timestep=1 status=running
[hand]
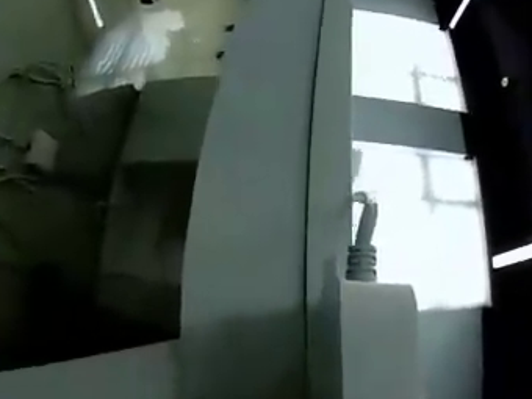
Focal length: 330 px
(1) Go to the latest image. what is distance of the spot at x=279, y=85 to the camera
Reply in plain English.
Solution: Roughly 0.22m.
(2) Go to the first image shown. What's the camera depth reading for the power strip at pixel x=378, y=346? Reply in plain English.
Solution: Roughly 0.09m from the viewpoint.
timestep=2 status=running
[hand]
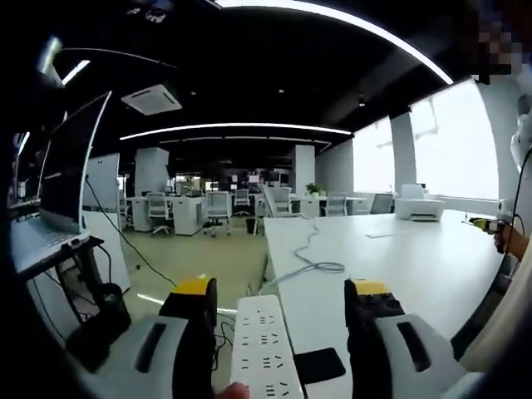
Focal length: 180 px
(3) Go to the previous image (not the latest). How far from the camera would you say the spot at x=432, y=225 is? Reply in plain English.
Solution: I'd estimate 2.99m.
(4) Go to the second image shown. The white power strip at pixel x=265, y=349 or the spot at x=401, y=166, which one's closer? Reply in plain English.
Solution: Going with the white power strip at pixel x=265, y=349.
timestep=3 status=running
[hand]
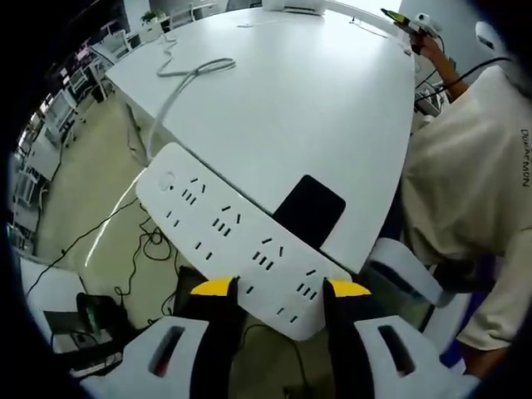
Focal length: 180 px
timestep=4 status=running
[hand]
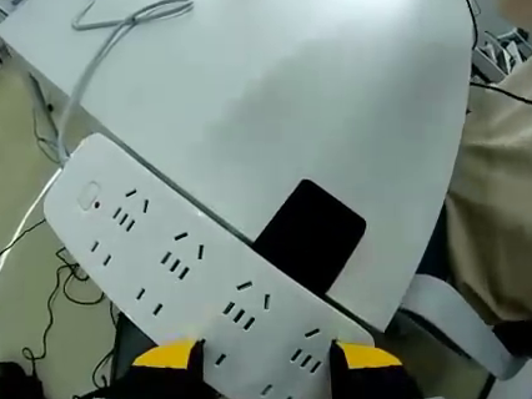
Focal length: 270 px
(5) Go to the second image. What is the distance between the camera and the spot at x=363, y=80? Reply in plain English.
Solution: Its depth is about 2.14m.
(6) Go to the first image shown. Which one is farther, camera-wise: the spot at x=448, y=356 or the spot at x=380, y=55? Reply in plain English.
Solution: The spot at x=380, y=55, by depth.
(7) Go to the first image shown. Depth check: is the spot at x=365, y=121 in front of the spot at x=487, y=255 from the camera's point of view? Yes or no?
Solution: no
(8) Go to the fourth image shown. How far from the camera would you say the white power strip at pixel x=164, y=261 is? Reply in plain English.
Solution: The depth is 0.13m.
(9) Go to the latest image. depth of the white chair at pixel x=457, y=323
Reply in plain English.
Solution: Estimated at 0.22m.
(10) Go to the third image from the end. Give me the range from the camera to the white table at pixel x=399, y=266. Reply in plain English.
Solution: Close to 0.37m.
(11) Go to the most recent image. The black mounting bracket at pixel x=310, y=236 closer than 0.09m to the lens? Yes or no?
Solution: no
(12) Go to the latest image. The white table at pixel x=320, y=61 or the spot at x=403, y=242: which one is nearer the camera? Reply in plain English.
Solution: Pretty sure it's the spot at x=403, y=242.
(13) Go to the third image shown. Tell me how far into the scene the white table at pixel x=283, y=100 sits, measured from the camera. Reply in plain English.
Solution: Depth: 0.21m.
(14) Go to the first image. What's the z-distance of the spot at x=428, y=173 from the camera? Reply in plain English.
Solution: Somewhere near 3.19m.
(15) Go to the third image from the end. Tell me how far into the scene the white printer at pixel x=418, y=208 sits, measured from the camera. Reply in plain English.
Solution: 0.99m or so.
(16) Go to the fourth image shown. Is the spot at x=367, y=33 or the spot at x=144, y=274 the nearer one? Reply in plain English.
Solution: the spot at x=144, y=274
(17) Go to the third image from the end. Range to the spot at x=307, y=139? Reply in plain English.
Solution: 5.46m, roughly.
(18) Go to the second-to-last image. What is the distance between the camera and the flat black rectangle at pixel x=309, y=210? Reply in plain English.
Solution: Its depth is about 0.16m.
